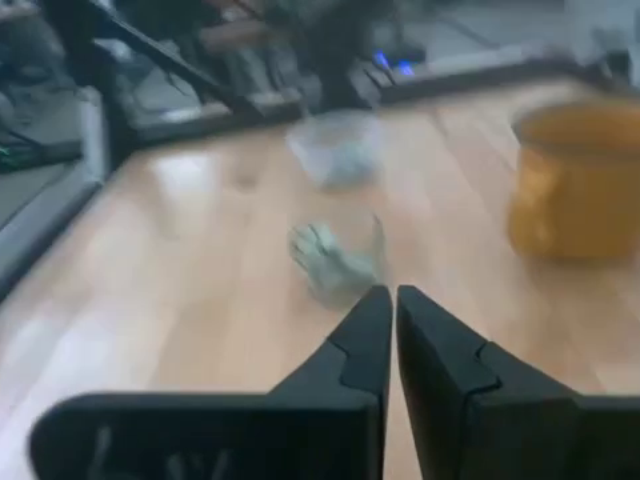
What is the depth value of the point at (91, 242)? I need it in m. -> 0.487
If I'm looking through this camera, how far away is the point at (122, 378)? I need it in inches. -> 12.1
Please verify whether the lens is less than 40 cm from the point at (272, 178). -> nope
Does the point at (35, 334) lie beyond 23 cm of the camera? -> yep
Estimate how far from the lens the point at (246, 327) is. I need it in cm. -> 32.5
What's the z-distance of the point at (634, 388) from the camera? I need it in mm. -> 223
